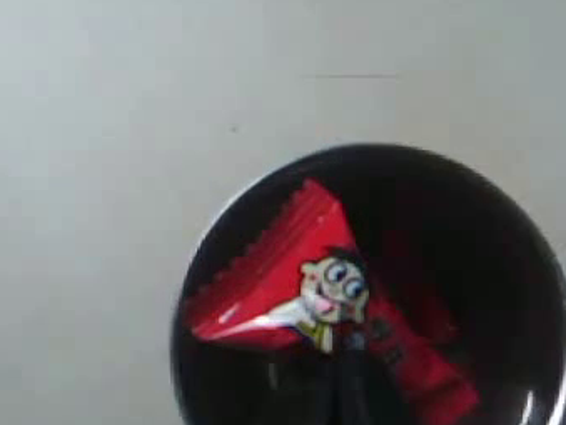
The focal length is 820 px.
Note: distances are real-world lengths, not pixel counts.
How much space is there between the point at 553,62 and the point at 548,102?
0.040ft

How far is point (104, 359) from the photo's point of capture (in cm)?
21.4

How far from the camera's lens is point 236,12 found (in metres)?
0.237

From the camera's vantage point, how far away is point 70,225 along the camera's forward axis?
224 millimetres

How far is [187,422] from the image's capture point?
133mm

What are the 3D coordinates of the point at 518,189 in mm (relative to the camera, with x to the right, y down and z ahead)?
(63, -6, 218)

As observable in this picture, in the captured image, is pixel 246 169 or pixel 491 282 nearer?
pixel 491 282

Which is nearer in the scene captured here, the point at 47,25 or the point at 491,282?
the point at 491,282

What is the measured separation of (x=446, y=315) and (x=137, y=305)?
82 mm

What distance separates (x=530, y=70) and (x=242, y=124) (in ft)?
0.268

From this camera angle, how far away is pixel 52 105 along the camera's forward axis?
233 mm

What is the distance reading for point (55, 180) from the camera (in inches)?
8.95

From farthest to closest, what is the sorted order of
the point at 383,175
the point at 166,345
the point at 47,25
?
the point at 47,25 > the point at 166,345 > the point at 383,175

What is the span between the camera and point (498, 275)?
157mm

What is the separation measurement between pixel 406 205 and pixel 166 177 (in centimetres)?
8.6

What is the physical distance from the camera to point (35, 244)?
223 mm

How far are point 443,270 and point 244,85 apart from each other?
8.6 cm

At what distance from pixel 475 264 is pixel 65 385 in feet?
0.361

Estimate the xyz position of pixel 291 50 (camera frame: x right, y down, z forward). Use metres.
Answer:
(0.002, -0.046, 0.233)

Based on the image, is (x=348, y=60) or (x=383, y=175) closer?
(x=383, y=175)

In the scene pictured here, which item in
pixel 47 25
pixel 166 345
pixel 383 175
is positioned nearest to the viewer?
pixel 383 175

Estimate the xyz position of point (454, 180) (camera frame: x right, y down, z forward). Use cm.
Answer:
(3.1, -0.6, 14.6)

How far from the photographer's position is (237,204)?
0.147m
